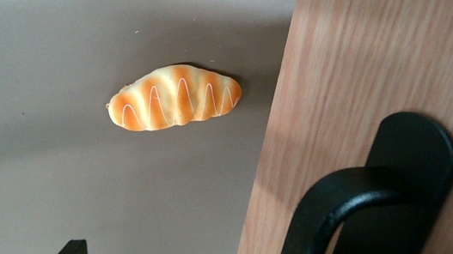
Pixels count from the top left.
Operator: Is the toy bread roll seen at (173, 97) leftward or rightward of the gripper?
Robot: left
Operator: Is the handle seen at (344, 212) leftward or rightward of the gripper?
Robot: right
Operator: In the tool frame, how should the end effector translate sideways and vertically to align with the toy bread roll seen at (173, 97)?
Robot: left: 20 millimeters, then up: 49 millimeters
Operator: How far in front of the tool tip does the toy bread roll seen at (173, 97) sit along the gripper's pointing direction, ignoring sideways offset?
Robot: 166 millimeters
